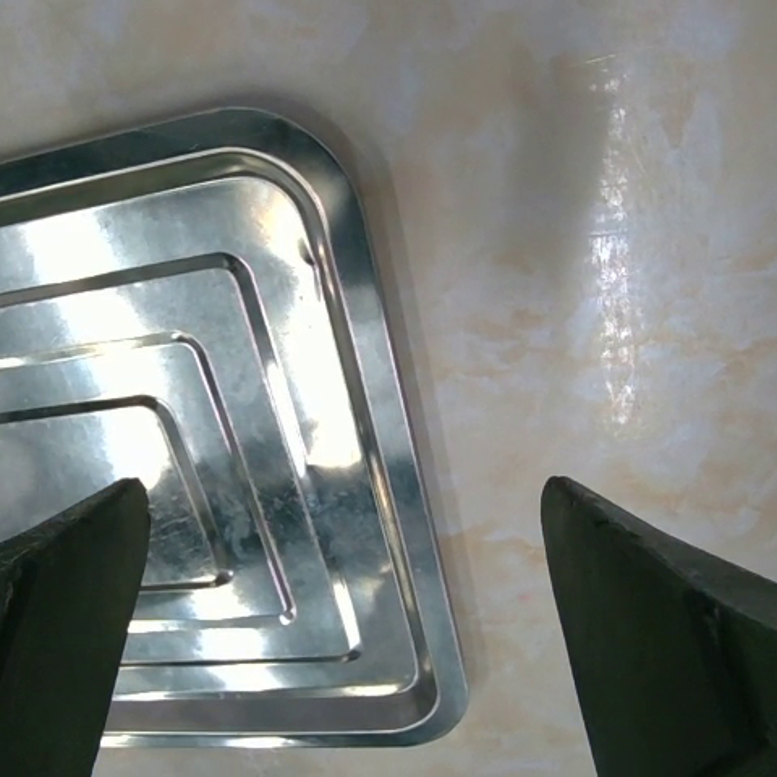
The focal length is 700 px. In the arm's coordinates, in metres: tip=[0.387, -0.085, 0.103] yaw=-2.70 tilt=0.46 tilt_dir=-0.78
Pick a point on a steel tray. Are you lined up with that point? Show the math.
Steel tray: pixel (60, 322)
Where the gripper would land: (389, 357)
Error right in the picture ≈ -0.116 m
Error up in the picture ≈ 0.001 m
Picture right, in the arm's axes = (cos(yaw), sin(yaw)) = (cos(-2.70), sin(-2.70)) = (-0.904, -0.427)
Picture up, in the arm's axes = (-sin(yaw), cos(yaw)) = (0.427, -0.904)
Move = error right × picture right + error up × picture up = -0.116 × (-0.904, -0.427) + 0.001 × (0.427, -0.904) = (0.105, 0.049) m
New position = tip + move = (0.387, -0.085) + (0.105, 0.049) = (0.492, -0.036) m
Distance to move = √(0.105² + 0.049²) = 0.116 m
Lined up (within 0.02 m)? 0.116 ≥ 0.02, so no
